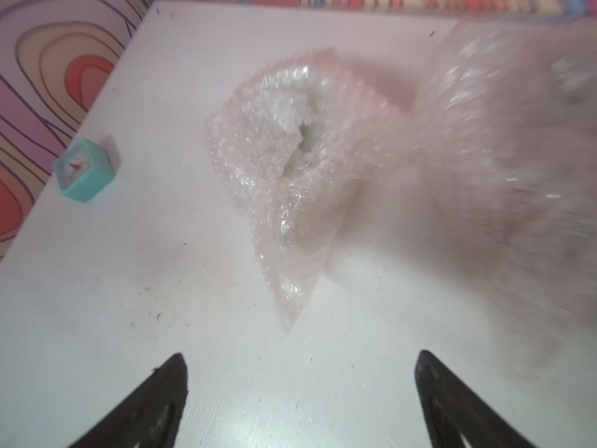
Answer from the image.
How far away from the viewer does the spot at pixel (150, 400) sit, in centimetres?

7.5

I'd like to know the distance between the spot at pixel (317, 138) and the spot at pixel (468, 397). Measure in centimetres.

14.6

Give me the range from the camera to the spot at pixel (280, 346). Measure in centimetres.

23.2

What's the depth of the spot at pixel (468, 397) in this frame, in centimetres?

6.8

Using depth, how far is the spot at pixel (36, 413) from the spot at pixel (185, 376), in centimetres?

34.5

